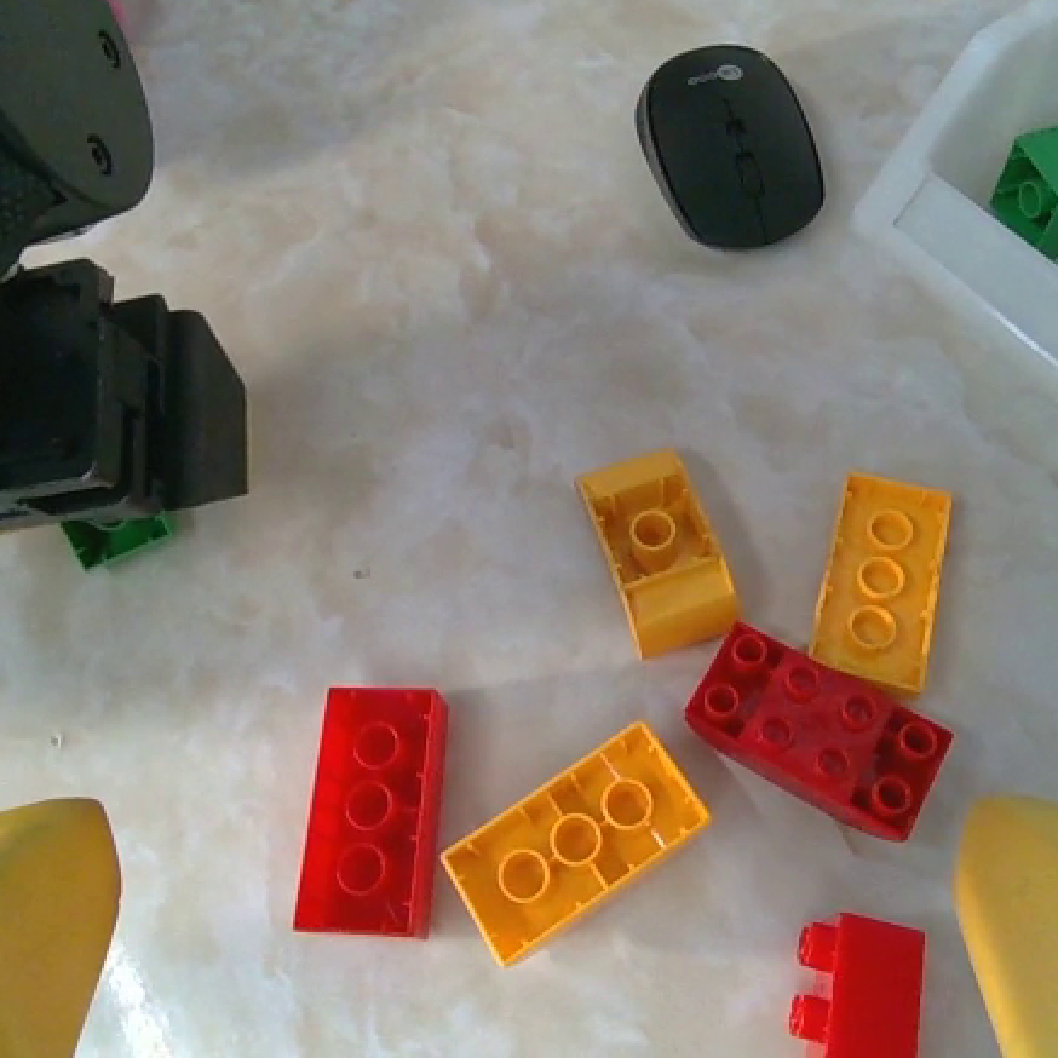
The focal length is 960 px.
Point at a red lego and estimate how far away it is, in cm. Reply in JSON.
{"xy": [369, 865], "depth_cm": 24.9}
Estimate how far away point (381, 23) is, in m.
0.45
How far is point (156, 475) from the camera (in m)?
0.25
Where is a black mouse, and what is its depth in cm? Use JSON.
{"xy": [722, 127], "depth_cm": 34.8}
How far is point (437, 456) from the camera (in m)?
0.33
